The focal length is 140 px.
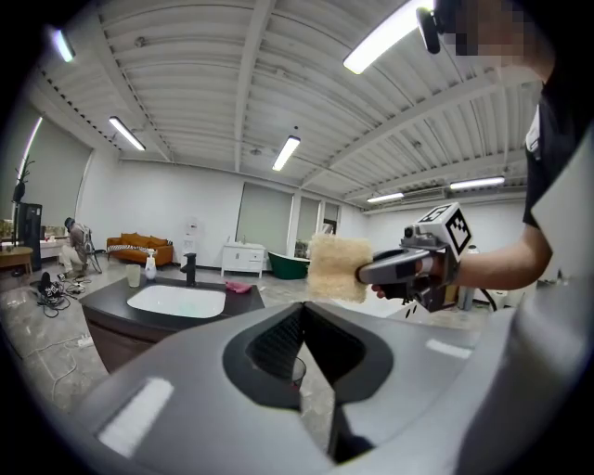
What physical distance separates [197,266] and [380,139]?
470.0 centimetres

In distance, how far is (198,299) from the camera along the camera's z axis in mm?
553

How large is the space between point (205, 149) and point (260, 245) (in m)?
2.777

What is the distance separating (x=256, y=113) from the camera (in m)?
1.658

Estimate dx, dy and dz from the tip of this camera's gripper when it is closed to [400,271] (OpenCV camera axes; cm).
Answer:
(11.6, -0.9, 4.0)

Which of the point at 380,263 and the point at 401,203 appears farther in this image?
the point at 401,203

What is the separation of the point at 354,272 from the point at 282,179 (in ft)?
13.424

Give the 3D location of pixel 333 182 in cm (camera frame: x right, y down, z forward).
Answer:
(97.5, -157.5, 391.5)

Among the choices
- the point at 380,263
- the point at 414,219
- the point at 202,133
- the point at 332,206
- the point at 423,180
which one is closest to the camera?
the point at 380,263

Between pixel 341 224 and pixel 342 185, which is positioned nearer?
pixel 342 185

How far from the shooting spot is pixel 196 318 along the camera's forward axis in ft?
1.298

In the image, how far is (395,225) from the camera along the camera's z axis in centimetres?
435.4

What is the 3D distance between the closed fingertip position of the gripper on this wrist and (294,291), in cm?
292.8

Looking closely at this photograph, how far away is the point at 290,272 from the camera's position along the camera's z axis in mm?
3580

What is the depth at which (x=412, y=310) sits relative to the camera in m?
1.153

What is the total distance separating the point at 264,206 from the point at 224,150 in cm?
184.5

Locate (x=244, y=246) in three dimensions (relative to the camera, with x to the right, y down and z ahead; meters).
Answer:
(-1.348, 0.261, 3.219)

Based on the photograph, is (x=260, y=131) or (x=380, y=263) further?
(x=260, y=131)

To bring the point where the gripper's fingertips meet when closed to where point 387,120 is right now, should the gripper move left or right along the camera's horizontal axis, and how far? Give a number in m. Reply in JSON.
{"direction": "right", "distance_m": 1.214}

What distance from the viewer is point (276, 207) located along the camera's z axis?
4.135 m

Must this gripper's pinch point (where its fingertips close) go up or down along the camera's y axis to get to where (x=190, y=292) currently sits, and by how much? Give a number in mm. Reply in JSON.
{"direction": "down", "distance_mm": 247}

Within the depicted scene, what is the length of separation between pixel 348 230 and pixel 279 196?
2851 mm

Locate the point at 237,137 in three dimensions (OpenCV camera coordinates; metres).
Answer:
(-1.096, -1.693, 2.000)

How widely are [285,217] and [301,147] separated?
2.190 metres

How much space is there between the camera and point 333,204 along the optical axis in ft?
16.540

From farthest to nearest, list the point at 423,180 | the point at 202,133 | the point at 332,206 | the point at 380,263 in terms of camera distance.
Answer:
the point at 332,206 > the point at 423,180 > the point at 202,133 > the point at 380,263

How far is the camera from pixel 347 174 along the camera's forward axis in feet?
10.903
